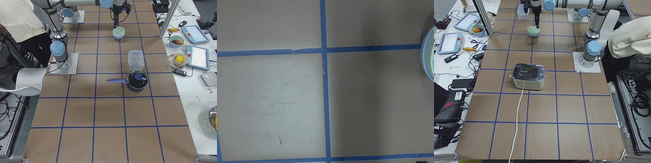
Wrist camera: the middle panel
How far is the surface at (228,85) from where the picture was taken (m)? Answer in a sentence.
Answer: The z-distance from the camera to the surface at (228,85) is 0.449 meters.
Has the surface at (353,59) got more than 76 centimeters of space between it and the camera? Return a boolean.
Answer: False
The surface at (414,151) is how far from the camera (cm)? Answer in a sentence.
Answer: From the viewpoint of this photo, the surface at (414,151) is 47.1 centimeters away.
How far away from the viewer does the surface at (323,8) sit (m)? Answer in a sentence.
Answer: From where the picture was taken, the surface at (323,8) is about 0.419 meters away.
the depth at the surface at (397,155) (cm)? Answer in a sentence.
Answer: The distance from the camera to the surface at (397,155) is 47.4 centimeters.
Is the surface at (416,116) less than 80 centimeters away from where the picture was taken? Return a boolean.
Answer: True
